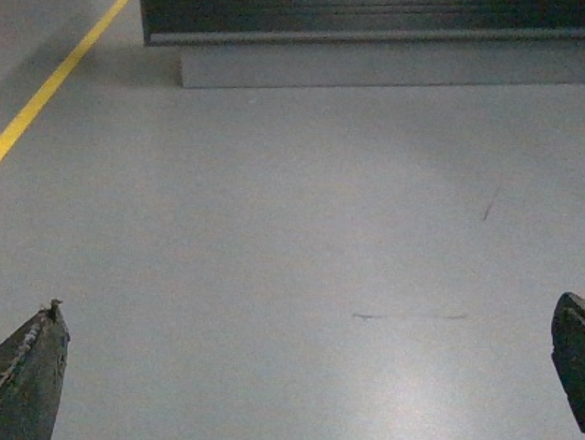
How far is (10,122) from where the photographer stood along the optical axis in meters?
1.63

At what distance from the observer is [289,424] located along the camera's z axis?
79.2cm

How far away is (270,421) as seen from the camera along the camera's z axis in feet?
2.61

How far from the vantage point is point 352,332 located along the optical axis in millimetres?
932

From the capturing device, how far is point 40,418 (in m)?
0.09
